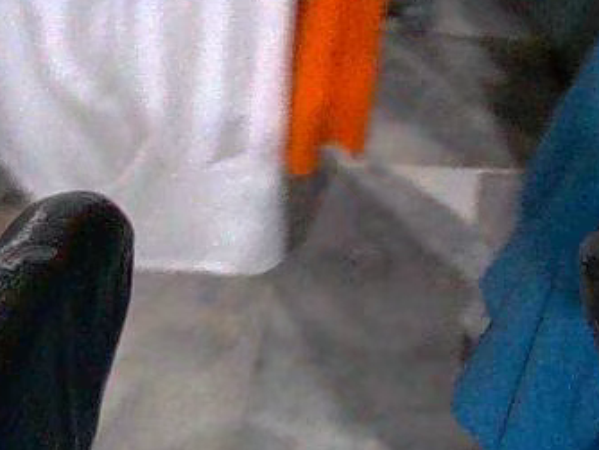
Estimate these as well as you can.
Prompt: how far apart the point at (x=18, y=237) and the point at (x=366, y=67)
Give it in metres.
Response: ~0.520 metres.

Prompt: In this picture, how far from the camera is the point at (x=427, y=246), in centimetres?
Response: ~92.5 centimetres.

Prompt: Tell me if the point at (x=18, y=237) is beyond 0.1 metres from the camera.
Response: No.

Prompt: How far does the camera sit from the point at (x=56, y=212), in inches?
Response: ~3.5 inches.

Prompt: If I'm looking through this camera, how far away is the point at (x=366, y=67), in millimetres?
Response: ~579 millimetres.

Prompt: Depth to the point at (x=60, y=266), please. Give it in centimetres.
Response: ~7.7 centimetres.

